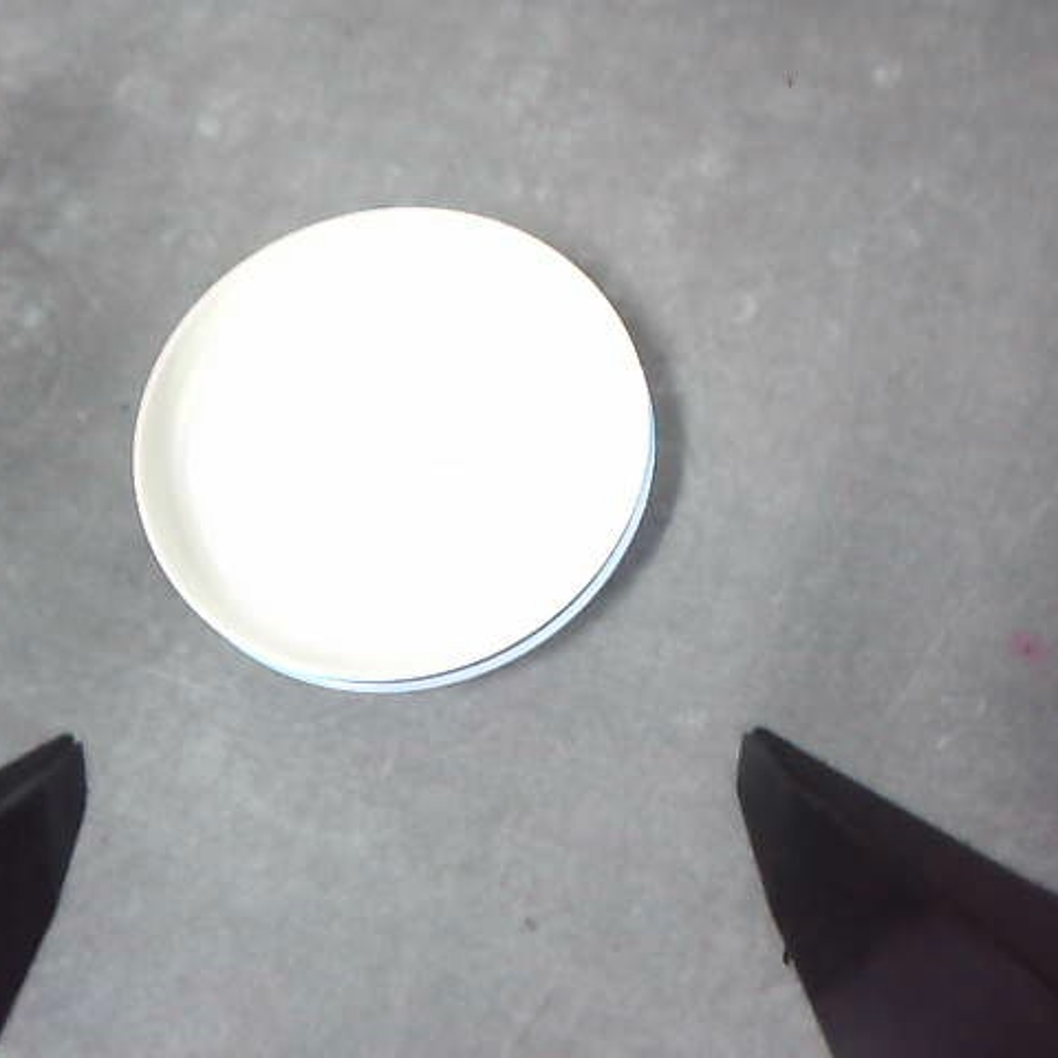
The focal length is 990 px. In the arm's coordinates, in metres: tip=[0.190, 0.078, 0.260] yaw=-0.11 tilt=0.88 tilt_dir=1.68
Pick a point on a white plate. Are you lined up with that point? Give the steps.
White plate: pixel (395, 441)
Spot straight below the gripper: (594, 946)
Offset right in the image ~ -0.066 m
Offset up in the image ~ 0.195 m
Image right, in the arm's axes = (cos(yaw), sin(yaw)) = (cos(-0.11), sin(-0.11)) = (0.994, -0.110)
Image up, in the arm's axes = (-sin(yaw), cos(yaw)) = (0.110, 0.994)
Move = offset right * image right + offset up * image up = -0.066 * (0.994, -0.110) + 0.195 * (0.110, 0.994) = (-0.044, 0.201) m
Target = tip + move = (0.190, 0.078) + (-0.044, 0.201) = (0.146, 0.279) m
Distance to move = sqrt((-0.044)**2 + 0.201**2) = 0.206 m
Lined up (within 0.02 m)? 0.206 >= 0.02, so no
